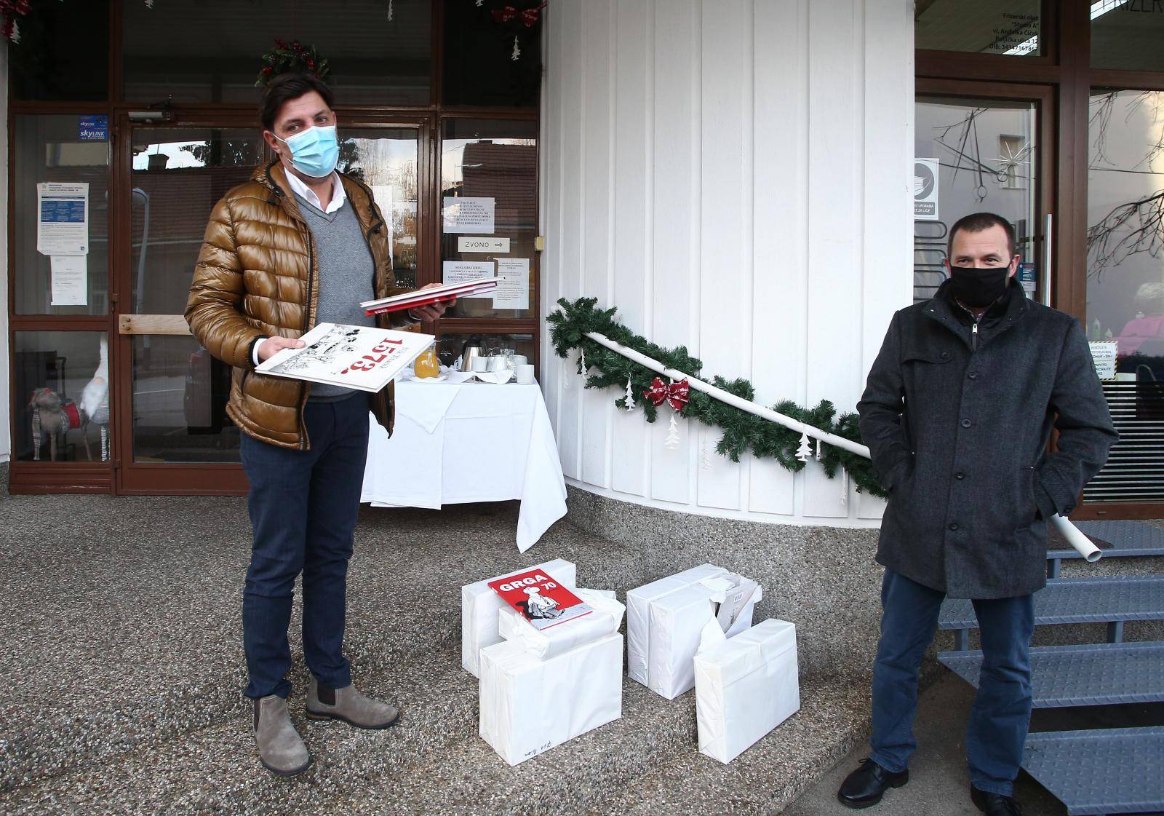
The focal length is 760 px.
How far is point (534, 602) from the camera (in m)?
2.387
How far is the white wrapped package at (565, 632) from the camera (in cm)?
230.3
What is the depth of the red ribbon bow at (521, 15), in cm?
425.4
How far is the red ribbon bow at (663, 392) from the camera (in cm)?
323.4
